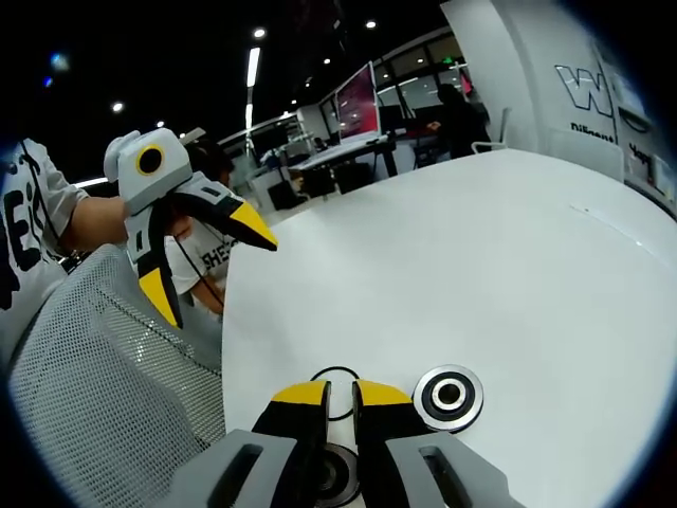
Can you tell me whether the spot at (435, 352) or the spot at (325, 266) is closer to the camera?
The spot at (435, 352)
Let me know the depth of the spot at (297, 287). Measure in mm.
Roughly 260 millimetres
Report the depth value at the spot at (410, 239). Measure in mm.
Roughly 276 millimetres
